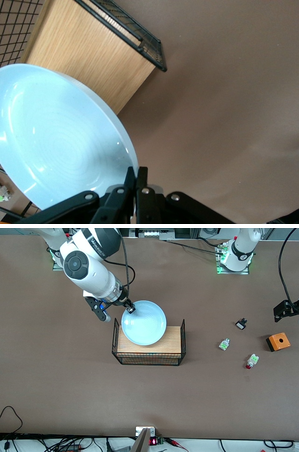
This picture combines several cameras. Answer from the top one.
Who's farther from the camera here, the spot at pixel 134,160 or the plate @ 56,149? the plate @ 56,149
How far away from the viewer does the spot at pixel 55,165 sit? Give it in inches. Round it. around 8 inches
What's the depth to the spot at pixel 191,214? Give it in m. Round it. around 0.09 metres
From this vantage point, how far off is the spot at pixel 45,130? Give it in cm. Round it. around 19 centimetres
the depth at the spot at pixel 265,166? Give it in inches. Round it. around 21 inches
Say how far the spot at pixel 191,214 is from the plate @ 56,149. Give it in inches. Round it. around 6 inches
